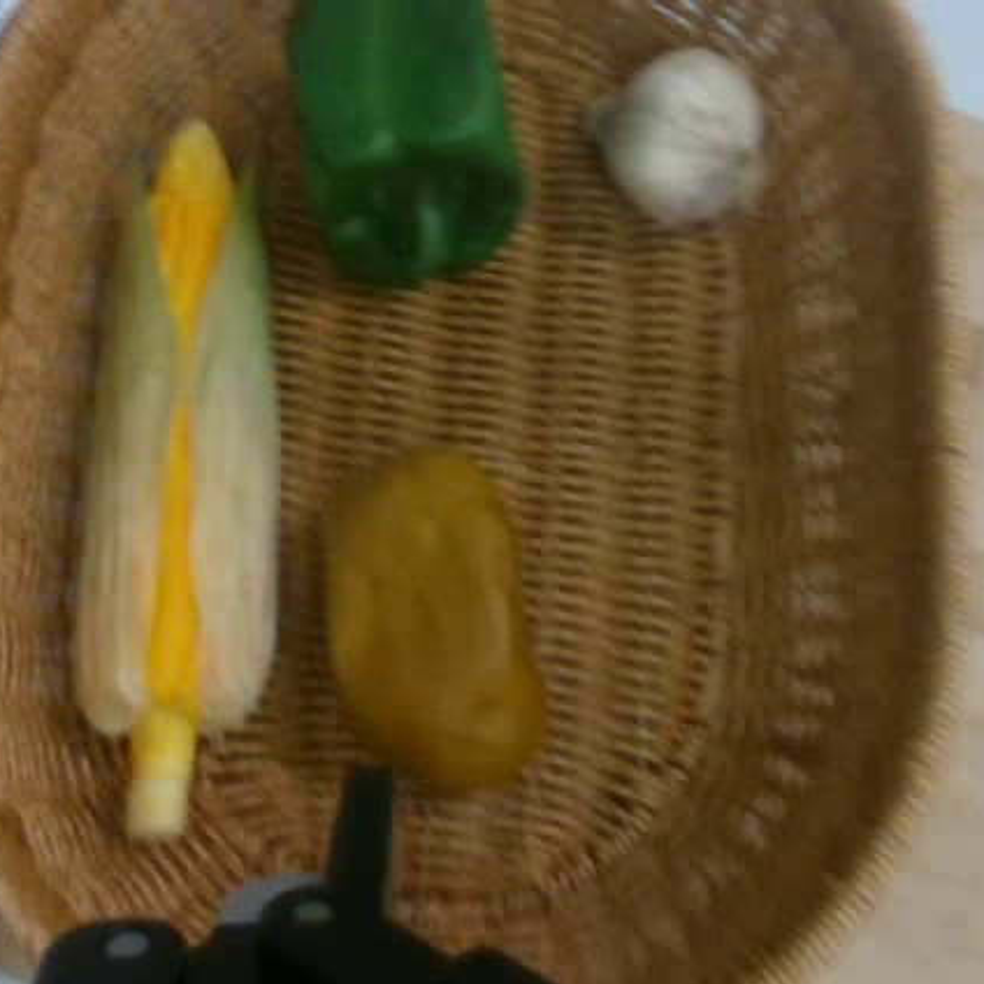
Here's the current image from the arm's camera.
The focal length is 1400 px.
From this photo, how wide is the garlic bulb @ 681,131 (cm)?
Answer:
4.8 cm
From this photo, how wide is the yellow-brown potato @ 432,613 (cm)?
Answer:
5.2 cm
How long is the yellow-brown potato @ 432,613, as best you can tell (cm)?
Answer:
9.0 cm
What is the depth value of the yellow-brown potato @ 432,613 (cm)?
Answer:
36.1 cm
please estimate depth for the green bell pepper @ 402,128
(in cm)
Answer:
38.4 cm
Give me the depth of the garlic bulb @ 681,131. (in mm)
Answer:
402 mm
